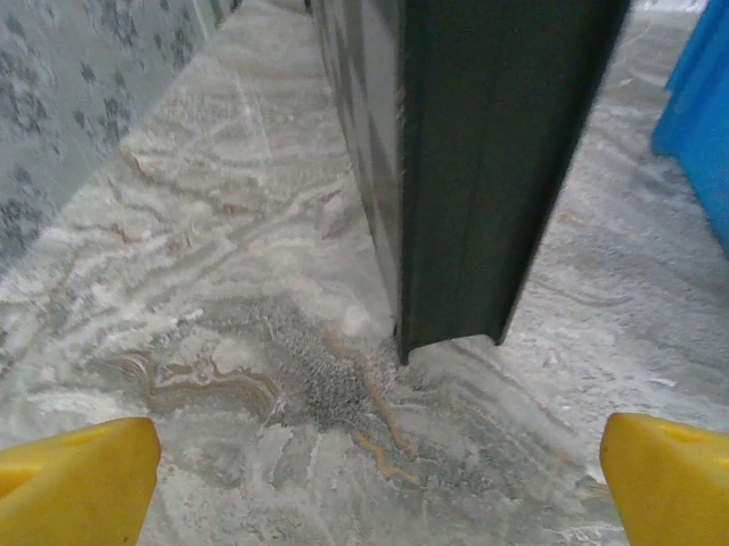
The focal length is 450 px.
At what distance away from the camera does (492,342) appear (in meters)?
0.18

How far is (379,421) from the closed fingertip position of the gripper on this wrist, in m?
0.08

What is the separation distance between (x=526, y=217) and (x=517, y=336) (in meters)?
0.07

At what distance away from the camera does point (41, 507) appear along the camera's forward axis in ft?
0.21

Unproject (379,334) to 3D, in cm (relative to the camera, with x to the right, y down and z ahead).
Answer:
(0.4, 2.6, 19.0)

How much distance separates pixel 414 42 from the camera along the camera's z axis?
0.261ft

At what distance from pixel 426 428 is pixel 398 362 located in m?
0.03

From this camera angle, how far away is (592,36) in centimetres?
8.8

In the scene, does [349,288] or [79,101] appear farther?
[79,101]

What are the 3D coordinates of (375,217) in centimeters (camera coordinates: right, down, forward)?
(0.2, -2.3, 18.8)

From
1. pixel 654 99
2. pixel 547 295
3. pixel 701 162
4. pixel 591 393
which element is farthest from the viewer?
pixel 654 99

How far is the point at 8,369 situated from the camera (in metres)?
0.19

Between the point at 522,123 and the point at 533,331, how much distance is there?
0.11 metres

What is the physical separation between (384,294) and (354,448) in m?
0.07

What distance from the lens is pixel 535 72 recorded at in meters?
0.09

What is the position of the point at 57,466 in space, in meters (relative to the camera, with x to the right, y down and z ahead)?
(-0.049, 0.030, 0.069)

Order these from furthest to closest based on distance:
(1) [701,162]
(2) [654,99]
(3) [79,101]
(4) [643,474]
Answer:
(3) [79,101], (2) [654,99], (1) [701,162], (4) [643,474]

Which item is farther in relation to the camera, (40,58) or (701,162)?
(40,58)

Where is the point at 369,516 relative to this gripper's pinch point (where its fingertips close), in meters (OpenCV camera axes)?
(-0.001, 0.047, 0.056)

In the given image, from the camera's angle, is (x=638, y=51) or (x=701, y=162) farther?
(x=638, y=51)

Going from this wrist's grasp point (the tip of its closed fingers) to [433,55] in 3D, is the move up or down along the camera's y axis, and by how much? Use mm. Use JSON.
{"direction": "up", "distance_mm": 76}

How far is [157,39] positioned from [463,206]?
15.20 inches

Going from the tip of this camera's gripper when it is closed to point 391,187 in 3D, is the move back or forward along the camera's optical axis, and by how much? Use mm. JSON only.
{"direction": "forward", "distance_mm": 29}

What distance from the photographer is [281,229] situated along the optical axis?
0.23 m

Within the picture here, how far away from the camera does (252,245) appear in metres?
0.23

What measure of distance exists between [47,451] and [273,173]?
203 mm

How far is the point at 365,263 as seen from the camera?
0.21 m
